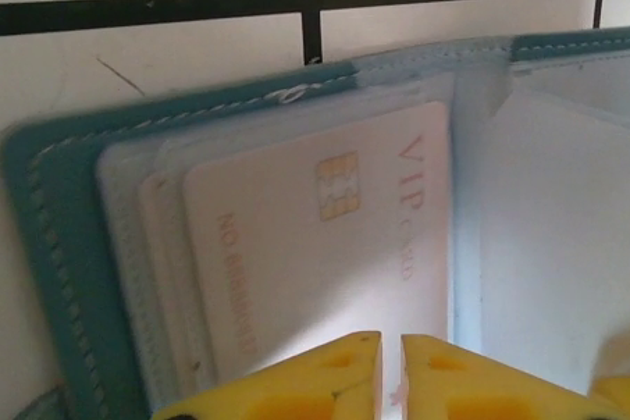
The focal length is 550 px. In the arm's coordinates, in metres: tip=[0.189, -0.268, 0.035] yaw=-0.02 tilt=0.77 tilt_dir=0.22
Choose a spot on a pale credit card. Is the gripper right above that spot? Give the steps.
Pale credit card: at (317, 239)
Where the gripper would land: (334, 320)
Offset right in the image ≈ -0.002 m
Offset up in the image ≈ 0.018 m
Image right, in the arm's axes = (cos(yaw), sin(yaw)) = (cos(-0.02), sin(-0.02)) = (1.000, -0.020)
Image up, in the arm's axes = (-sin(yaw), cos(yaw)) = (0.020, 1.000)
Move = offset right * image right + offset up * image up = -0.002 * (1.000, -0.020) + 0.018 * (0.020, 1.000) = (-0.002, 0.018) m
Goal = tip + move = (0.189, -0.268) + (-0.002, 0.018) = (0.187, -0.250) m
Length of the move = sqrt((-0.002)^2 + 0.018^2) = 0.018 m
Lined up (within 0.02 m)? 0.018 < 0.02, so yes
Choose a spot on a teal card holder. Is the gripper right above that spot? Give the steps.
Teal card holder: at (46, 225)
Where the gripper would land: (334, 320)
Offset right in the image ≈ -0.042 m
Offset up in the image ≈ 0.029 m
Image right, in the arm's axes = (cos(yaw), sin(yaw)) = (cos(-0.02), sin(-0.02)) = (1.000, -0.020)
Image up, in the arm's axes = (-sin(yaw), cos(yaw)) = (0.020, 1.000)
Move = offset right * image right + offset up * image up = -0.042 * (1.000, -0.020) + 0.029 * (0.020, 1.000) = (-0.041, 0.030) m
Goal = tip + move = (0.189, -0.268) + (-0.041, 0.030) = (0.148, -0.238) m
Length of the move = sqrt((-0.041)^2 + 0.030^2) = 0.051 m
Lined up (within 0.02 m)? 0.051 >= 0.02, so no
